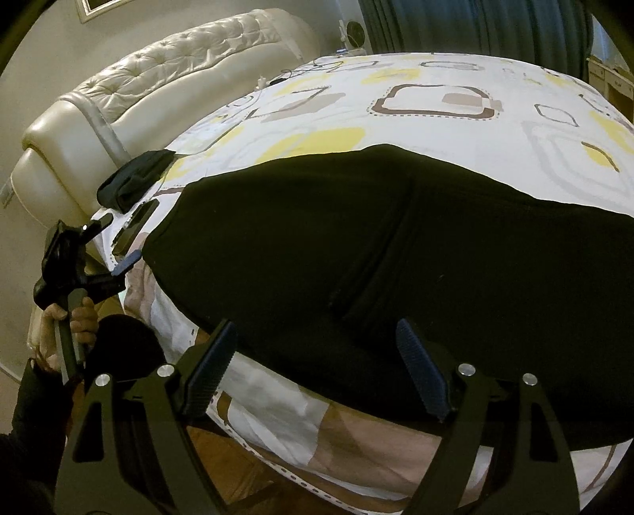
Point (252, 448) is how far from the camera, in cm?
18.9 centimetres.
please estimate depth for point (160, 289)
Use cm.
25.4 centimetres.
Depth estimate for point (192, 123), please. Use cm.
88.2 centimetres.
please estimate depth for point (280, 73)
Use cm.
115.6 centimetres.
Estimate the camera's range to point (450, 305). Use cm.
13.9 centimetres.
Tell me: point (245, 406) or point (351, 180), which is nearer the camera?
Point (245, 406).
